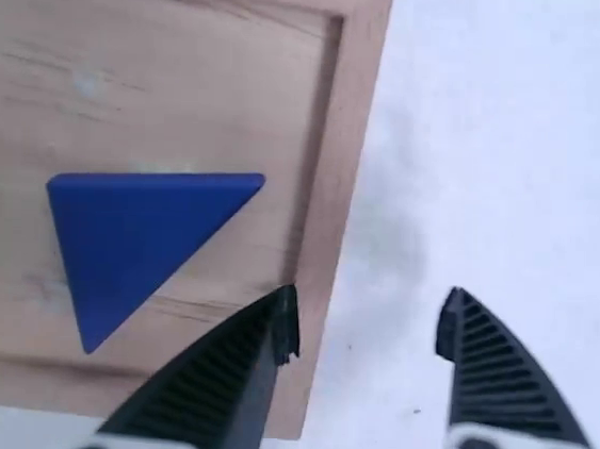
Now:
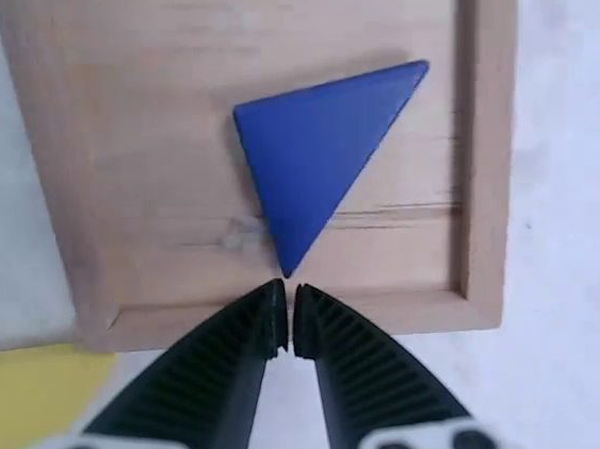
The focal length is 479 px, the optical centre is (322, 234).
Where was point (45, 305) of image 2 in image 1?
out of view
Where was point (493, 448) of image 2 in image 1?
on the gripper
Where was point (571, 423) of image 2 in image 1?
out of view
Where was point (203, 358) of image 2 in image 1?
on the gripper
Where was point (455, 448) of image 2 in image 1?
on the gripper
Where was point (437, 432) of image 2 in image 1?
on the gripper
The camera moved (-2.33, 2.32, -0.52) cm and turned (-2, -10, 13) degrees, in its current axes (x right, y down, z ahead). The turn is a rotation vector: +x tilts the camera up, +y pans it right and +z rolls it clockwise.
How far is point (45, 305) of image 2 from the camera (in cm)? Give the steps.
In image 1: out of view, so can't triangulate
Estimated depth: about 15.6 cm
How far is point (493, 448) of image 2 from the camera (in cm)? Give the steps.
In image 1: it moves with the camera, so can't triangulate
Estimated depth: about 7.6 cm
